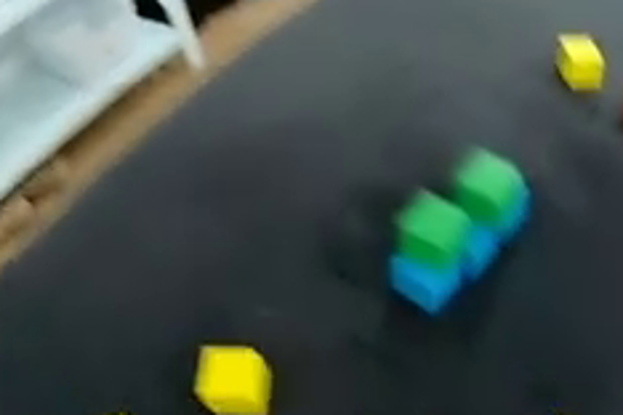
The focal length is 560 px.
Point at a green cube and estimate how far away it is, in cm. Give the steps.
Location: (432, 224)
Edges: (397, 217), (464, 243)
Apparent size = sqrt((464 - 397)^2 + (243 - 217)^2) = 72 px
True size: about 4.1 cm
Distance from the camera = focal length * true size / apparent size = 560 * 4.1 / 72 = 31.9 cm
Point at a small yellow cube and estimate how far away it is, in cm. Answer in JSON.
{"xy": [581, 57], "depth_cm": 44.3}
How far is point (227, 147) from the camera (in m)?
0.469
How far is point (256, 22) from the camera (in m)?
1.979
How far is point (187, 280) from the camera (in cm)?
38.8
